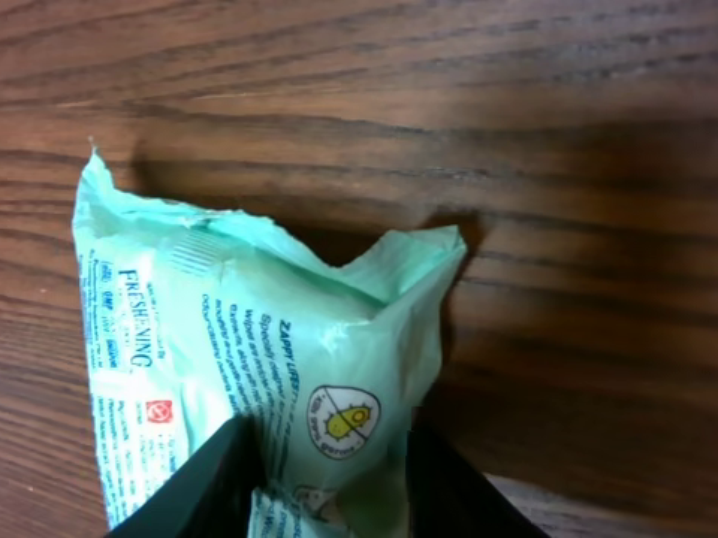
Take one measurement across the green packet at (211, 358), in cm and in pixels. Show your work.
Real size ≈ 7.2 cm
Opposite edges: (84, 333), (420, 401)
Size in the image = sqrt((420 - 84)^2 + (401 - 333)^2) = 343 px
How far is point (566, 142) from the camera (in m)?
0.08
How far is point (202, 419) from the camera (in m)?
0.10
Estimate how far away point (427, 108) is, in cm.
8.5
